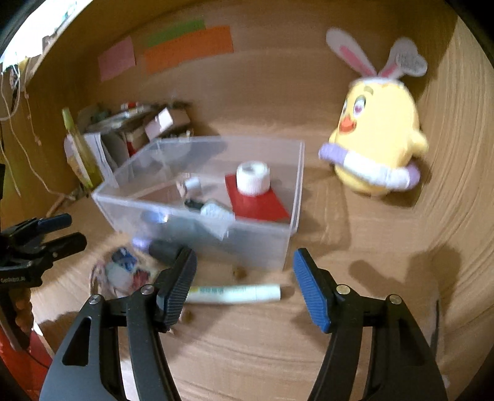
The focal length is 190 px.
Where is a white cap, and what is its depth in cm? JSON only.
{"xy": [253, 179], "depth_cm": 21.6}
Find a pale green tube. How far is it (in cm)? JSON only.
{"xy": [234, 294], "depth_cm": 16.1}
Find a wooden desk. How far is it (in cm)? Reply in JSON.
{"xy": [247, 354], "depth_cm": 12.7}
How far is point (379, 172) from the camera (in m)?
0.17
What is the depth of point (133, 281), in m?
0.17
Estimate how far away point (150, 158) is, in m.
0.30
